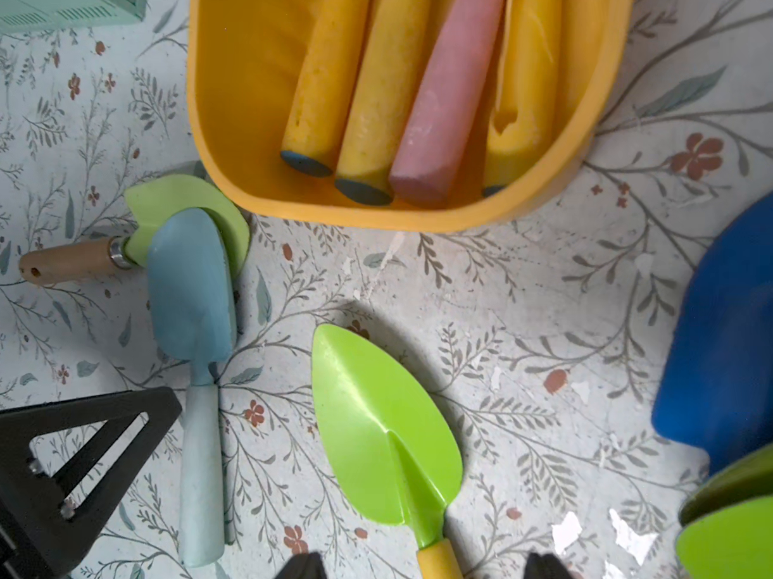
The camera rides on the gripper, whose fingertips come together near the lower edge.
Q: how far are the fingertips from the green shovel near x=383, y=434?
a: 126 millimeters b: 216 millimeters
Answer: a: 126 millimeters
After going 100 millimeters forward, am I still short of the storage box near x=238, y=92?
a: No b: Yes
Answer: b: Yes
In the eye-in-hand camera, how far vertically is the storage box near x=238, y=92 from the gripper's approach line?
a: up by 93 millimeters b: down by 93 millimeters
Answer: a: up by 93 millimeters
Say whether the arm needs to shift left or right to align with the storage box near x=238, y=92.
a: left b: right
Answer: a: left
